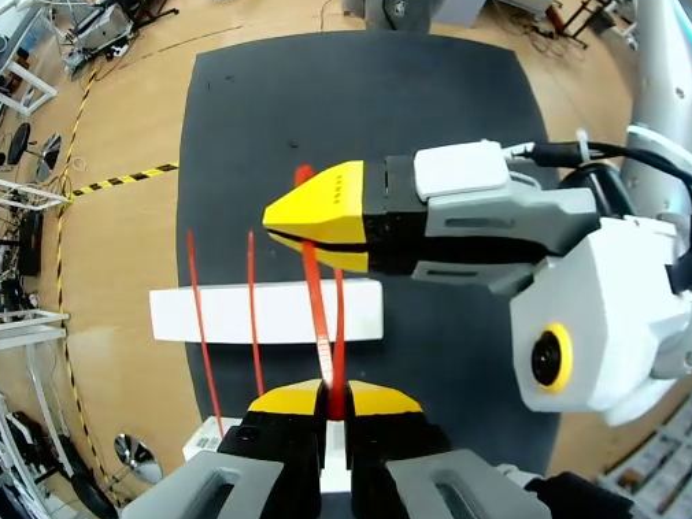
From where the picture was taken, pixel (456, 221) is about 9.6 cm away.
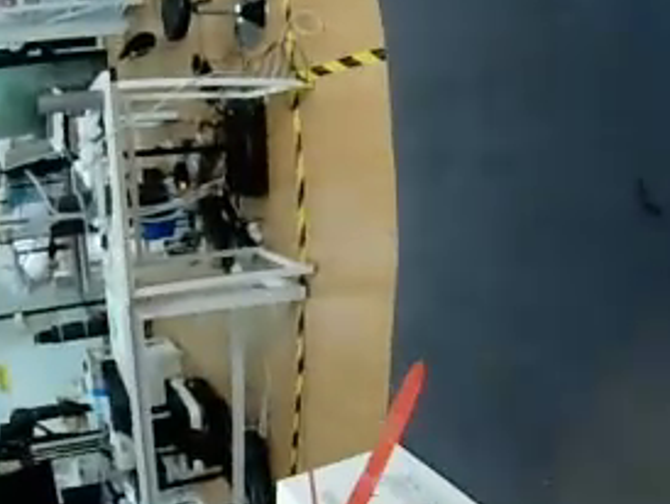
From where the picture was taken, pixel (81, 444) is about 271.1 cm away.
